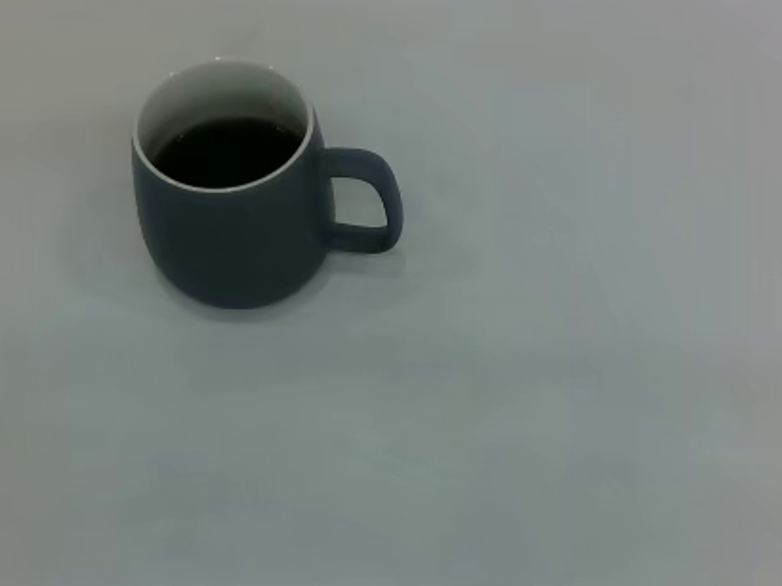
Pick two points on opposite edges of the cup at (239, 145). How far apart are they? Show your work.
Actual span ≈ 10.6 cm
Edge pixels: (202, 65), (304, 283)
Span in pixels = √((304 - 202)² + (283 - 65)²) = 241 px
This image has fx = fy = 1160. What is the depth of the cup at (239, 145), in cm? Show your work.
Depth = focal length × actual span / span in pixels = 1160 × 10.6 / 241 = 51.0 cm
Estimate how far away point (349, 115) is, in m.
0.56
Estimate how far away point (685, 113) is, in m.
0.56
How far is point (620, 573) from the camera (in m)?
0.45
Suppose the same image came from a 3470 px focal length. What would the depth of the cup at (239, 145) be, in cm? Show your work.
Depth = focal length × actual span / span in pixels = 3470 × 10.6 / 241 = 152.6 cm
